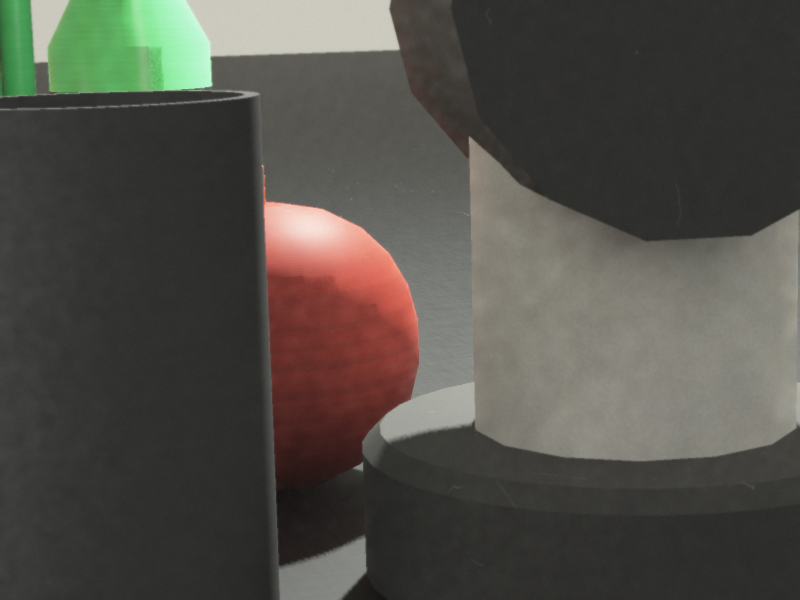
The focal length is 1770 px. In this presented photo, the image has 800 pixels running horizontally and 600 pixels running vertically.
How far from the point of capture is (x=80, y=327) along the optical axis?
32.8 cm

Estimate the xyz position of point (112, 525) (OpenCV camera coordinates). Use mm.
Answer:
(-54, 43, 335)

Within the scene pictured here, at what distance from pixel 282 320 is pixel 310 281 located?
1.3cm

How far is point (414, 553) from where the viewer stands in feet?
1.164

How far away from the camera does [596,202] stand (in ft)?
1.071

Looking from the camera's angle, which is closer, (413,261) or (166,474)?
(166,474)

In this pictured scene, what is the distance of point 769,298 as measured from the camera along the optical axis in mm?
356

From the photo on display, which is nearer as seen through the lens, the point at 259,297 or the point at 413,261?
the point at 259,297

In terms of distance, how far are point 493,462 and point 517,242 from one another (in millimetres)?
44

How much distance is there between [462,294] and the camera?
2.546 ft

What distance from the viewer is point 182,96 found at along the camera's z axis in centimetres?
38.1

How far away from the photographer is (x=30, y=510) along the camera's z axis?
1.101ft

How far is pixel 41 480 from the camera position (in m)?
0.334

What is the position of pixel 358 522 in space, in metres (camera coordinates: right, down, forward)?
(-0.010, 0.055, 0.437)

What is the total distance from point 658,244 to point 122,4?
1.141ft

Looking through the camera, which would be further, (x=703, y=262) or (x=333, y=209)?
(x=333, y=209)

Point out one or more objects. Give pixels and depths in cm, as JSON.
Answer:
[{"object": "mug", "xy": [135, 349], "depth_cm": 33.1}]

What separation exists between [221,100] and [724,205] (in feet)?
0.317
